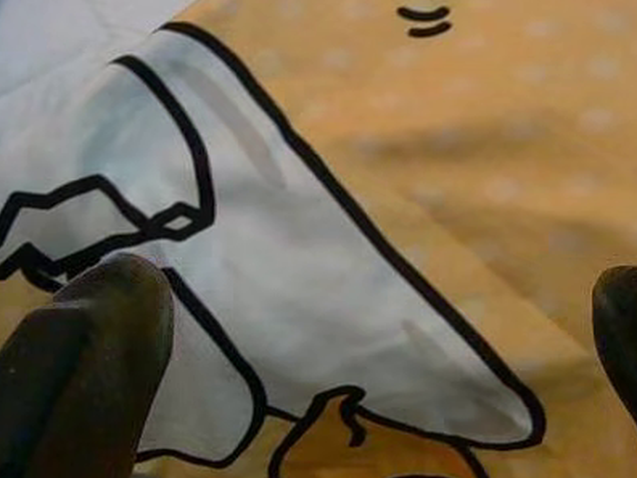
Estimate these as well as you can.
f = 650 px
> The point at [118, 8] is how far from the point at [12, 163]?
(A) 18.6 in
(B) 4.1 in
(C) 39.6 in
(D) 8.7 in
B
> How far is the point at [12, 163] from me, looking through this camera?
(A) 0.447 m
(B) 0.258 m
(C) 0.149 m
B
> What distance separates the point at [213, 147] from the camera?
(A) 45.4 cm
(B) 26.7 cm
B
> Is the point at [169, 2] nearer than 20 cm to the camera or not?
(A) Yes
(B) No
B
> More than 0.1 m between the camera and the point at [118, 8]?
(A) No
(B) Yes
B
